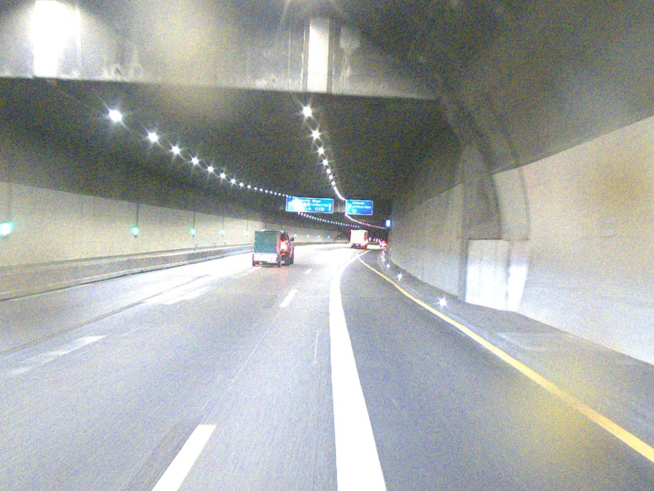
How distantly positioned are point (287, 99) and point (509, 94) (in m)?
8.17

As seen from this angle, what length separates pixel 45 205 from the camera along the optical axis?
3448 centimetres

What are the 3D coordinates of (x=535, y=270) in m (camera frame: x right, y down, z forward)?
(4.30, 0.48, 16.66)

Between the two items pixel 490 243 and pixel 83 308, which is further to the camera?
pixel 490 243

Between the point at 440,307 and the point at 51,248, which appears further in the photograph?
the point at 51,248

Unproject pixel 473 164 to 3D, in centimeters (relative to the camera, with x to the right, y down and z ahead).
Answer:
(365, -193, 2013)

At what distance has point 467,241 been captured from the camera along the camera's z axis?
809 inches

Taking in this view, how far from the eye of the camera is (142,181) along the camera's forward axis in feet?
169

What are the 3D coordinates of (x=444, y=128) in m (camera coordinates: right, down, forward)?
(3.81, -3.61, 26.21)

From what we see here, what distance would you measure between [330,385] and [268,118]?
18.7 meters

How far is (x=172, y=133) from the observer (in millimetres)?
31417

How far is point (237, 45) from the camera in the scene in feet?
69.2

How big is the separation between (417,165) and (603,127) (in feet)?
84.9

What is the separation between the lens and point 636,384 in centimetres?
838

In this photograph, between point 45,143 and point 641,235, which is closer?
point 641,235

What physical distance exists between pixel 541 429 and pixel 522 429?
9.5 inches

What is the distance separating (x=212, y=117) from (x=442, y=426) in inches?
842

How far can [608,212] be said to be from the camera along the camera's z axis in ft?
40.8

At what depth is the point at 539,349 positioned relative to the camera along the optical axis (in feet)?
36.1

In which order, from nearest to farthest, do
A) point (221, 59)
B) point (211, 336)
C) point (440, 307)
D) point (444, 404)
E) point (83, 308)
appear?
1. point (444, 404)
2. point (211, 336)
3. point (83, 308)
4. point (440, 307)
5. point (221, 59)

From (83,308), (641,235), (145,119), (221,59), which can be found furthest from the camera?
(145,119)

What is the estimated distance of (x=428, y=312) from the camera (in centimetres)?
1744

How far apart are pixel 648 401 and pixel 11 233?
91.6 feet
